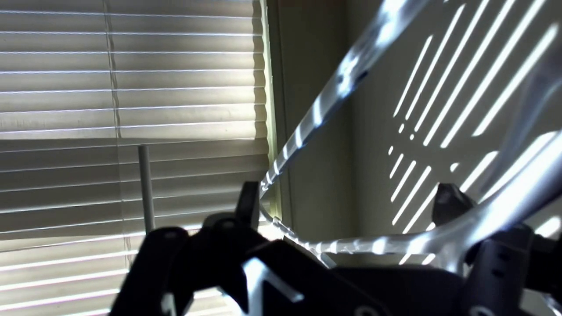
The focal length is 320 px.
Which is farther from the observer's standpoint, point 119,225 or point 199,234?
point 119,225

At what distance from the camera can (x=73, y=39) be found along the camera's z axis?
366 millimetres

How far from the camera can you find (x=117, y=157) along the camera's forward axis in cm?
37.2

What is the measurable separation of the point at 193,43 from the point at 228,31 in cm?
4.7

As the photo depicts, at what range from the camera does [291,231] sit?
0.398 m

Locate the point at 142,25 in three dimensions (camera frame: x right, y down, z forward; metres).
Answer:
(-0.167, -0.159, 0.383)

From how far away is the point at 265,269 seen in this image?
0.088 metres

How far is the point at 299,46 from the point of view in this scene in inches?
15.68

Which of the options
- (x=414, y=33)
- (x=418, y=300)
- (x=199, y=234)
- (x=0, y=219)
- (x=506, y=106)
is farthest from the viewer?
(x=0, y=219)

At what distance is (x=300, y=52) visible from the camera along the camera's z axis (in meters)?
0.399

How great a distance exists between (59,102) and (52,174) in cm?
8.1

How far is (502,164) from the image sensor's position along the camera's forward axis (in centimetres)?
21.3

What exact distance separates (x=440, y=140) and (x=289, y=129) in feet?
0.601

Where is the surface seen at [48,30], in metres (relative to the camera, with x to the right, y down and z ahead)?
(-0.263, -0.144, 0.361)

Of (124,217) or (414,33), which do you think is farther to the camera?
(124,217)

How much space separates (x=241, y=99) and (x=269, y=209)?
14.3 cm

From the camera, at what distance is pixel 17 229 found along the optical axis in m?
0.356

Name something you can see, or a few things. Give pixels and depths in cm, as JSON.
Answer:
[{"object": "blinds", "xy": [189, 96], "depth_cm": 39.1}]
